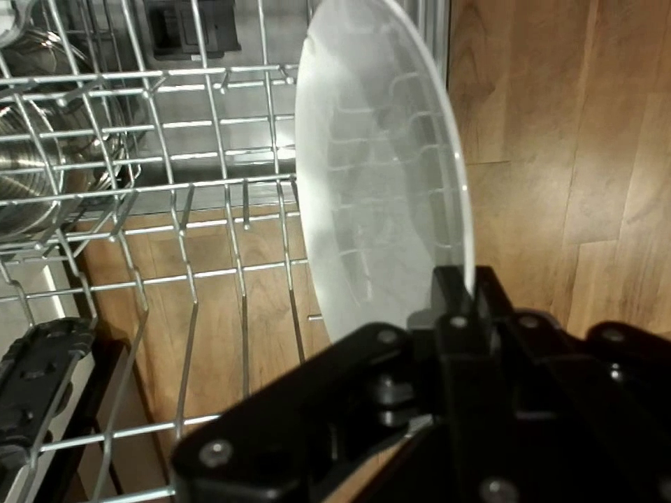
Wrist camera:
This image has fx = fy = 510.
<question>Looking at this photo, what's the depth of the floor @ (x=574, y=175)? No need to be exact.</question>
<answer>Approximately 1102 millimetres.</answer>
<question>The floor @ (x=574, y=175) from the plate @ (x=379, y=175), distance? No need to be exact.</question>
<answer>About 1026 millimetres, straight-line.</answer>
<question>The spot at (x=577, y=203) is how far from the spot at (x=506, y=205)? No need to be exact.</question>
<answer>That's roughly 174 millimetres.</answer>
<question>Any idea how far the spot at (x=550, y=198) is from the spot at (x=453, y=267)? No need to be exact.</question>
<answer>They're about 1065 millimetres apart.</answer>
